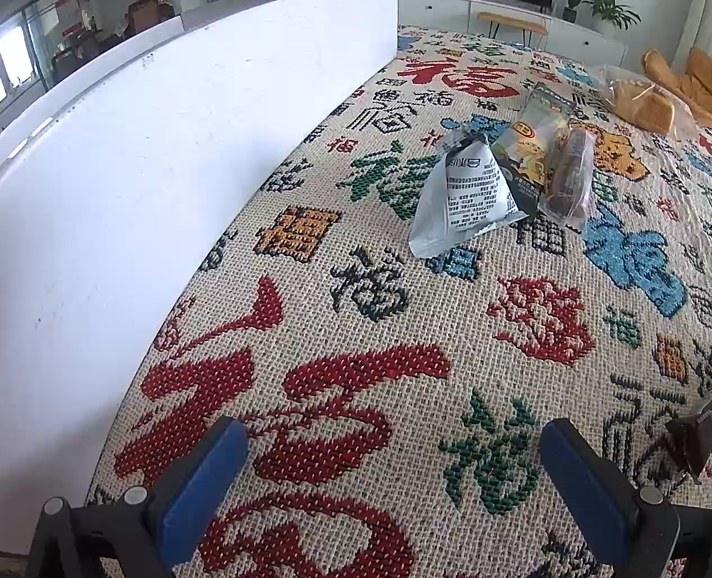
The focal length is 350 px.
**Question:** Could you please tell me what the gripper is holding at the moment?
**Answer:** The gripper isn't holding anything; its jaws are open and empty.

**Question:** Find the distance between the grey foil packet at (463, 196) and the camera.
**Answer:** 132 mm.

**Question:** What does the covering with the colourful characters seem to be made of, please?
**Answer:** It seems to be made of coarse woven fabric.

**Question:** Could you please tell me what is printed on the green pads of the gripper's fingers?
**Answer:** The pads on the gripper's fingers are actually blue, and no printing is visible on them.

